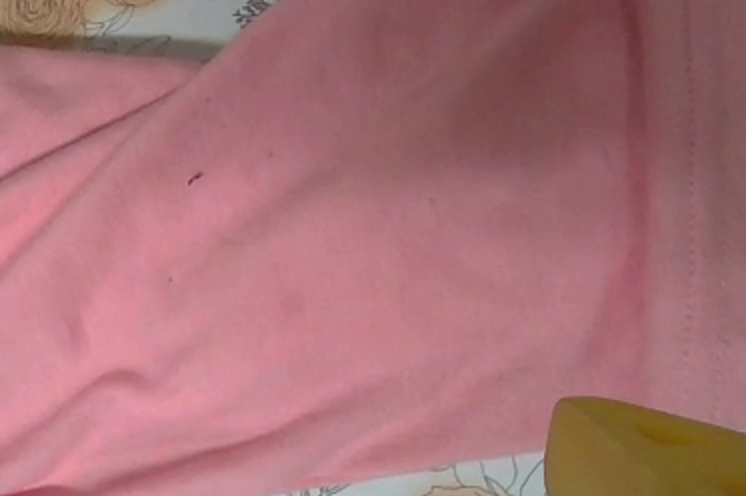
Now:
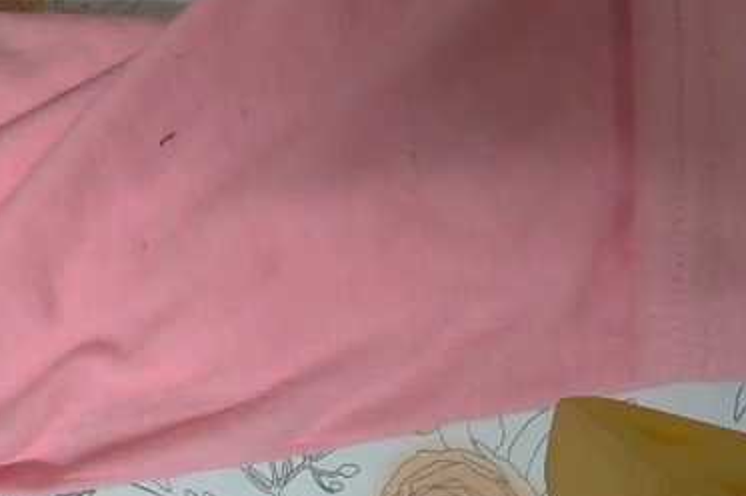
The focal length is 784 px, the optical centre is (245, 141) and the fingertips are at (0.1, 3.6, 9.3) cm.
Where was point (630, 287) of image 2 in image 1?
[641, 335]
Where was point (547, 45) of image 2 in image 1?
[563, 99]
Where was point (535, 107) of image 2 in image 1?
[551, 158]
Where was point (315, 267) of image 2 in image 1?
[336, 306]
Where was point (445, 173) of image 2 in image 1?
[463, 219]
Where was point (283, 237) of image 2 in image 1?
[306, 276]
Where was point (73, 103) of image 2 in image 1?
[104, 140]
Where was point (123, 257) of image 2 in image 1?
[149, 290]
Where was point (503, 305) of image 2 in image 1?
[518, 348]
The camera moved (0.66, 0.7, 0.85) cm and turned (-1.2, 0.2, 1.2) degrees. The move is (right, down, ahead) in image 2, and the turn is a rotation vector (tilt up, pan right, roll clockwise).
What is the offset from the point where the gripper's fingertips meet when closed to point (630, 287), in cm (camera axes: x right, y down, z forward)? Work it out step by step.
Match in image 1: (641, 335)
Lens distortion: small
Corrected for the turn = (641, 335) rotated by (1.2, -0.2, -1.2) degrees = (639, 309)
Disparity in y = 309 - 287 = 22 px
Pixels from centre = 309 - 141 = 168 px
Depth = (focal length * move down - pixels from centre * move ahead) / disparity = (784 * 0.7 - 168 * 0.85) / 22 = (548.8 - 142.8) / 22 = 406 / 22 = 18.5 cm
Right of the camera = (x - centre x) * depth / focal length = (630 - 245) * 18.5 / 784 = 9.1 cm
Down from the camera = (y - centre y) * depth / focal length = (287 - 141) * 18.5 / 784 = 3.4 cm
Offset = (right, down, depth) - fingertips = (9.1, 3.4, 18.5) - (0.1, 3.6, 9.3) = (9.0, -0.2, 9.2) cm
Would closing now pinch that exact spot? no
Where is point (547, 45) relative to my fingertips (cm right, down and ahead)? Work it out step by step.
Match in image 1: (563, 99)
Lens distortion: small
Corrected for the turn = (563, 99) rotated by (1.2, -0.2, -1.2) degrees = (559, 76)
Disparity in y = 76 - 45 = 31 px
Pixels from centre = 76 - 141 = -65 px
Depth = (focal length * move down - pixels from centre * move ahead) / disparity = (784 * 0.7 - (-65) * 0.85) / 31 = (548.8 - (-55.25)) / 31 = 604.05 / 31 = 19.5 cm
Right of the camera = (x - centre x) * depth / focal length = (547 - 245) * 19.5 / 784 = 7.5 cm
Down from the camera = (y - centre y) * depth / focal length = (45 - 141) * 19.5 / 784 = -2.4 cm
Offset = (right, down, depth) - fingertips = (7.5, -2.4, 19.5) - (0.1, 3.6, 9.3) = (7.4, -6.0, 10.2) cm
Would closing now pinch that exact spot? no
